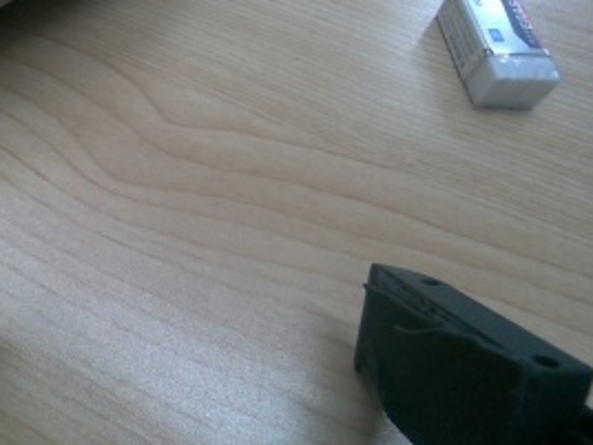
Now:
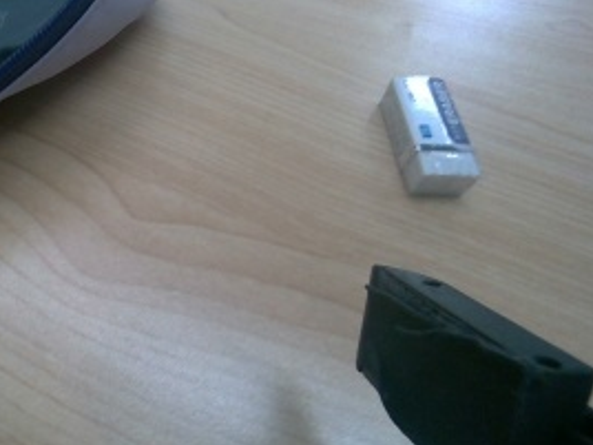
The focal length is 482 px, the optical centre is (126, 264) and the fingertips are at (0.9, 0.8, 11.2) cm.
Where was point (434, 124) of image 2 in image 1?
[505, 28]
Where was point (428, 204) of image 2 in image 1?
[495, 116]
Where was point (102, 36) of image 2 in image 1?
out of view
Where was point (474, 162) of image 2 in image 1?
[552, 67]
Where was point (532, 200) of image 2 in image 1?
out of view
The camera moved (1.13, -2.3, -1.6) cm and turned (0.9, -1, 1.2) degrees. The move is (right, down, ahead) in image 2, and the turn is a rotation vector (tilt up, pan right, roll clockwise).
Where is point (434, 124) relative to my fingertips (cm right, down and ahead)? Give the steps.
In image 1: (505, 28)
Lens distortion: small
Corrected for the turn = (505, 28) rotated by (-0.9, 1, -1.2) degrees = (511, 26)
Shift in y = 26 − 124 = -98 px
Pixels from centre = 26 − 264 = -238 px
Depth = (focal length × move down − pixels from centre × move ahead) / shift = (482 × (-2.3) − (-238) × (-1.6)) / (-98) = (-1108.6 − 380.8) / (-98) = -1489.4 / (-98) = 15.2 cm
Right of the camera = (x − centre x) × depth / focal length = (434 − 126) × 15.2 / 482 = 9.7 cm
Down from the camera = (y − centre y) × depth / focal length = (124 − 264) × 15.2 / 482 = -4.4 cm
From the fingertips = (right, down, depth) − fingertips = (9.7, -4.4, 15.2) − (0.9, 0.8, 11.2) = (8.8, -5.2, 4.0) cm
Would the fingertips close on that exact spot? no
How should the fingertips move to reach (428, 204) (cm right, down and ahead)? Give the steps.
In image 1: (495, 116)
Lens distortion: small
Corrected for the turn = (495, 116) rotated by (-0.9, 1, -1.2) degrees = (504, 114)
Shift in y = 114 − 204 = -90 px
Pixels from centre = 114 − 264 = -150 px
Depth = (focal length × move down − pixels from centre × move ahead) / shift = (482 × (-2.3) − (-150) × (-1.6)) / (-90) = (-1108.6 − 240) / (-90) = -1348.6 / (-90) = 15.0 cm
Right of the camera = (x − centre x) × depth / focal length = (428 − 126) × 15.0 / 482 = 9.4 cm
Down from the camera = (y − centre y) × depth / focal length = (204 − 264) × 15.0 / 482 = -1.9 cm
From the fingertips = (right, down, depth) − fingertips = (9.4, -1.9, 15.0) − (0.9, 0.8, 11.2) = (8.5, -2.7, 3.8) cm
Would the fingertips close on that exact spot? no
